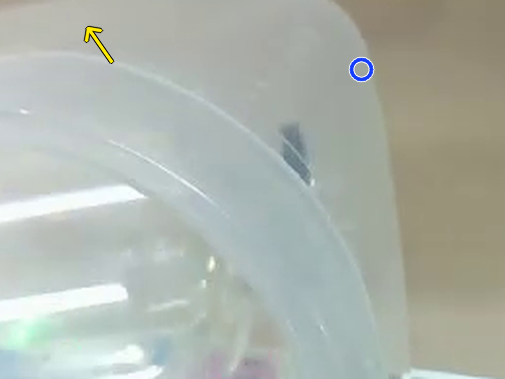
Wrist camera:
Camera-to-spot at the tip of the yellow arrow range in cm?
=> 34.7 centimetres
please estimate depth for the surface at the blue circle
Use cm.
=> 30.7 centimetres
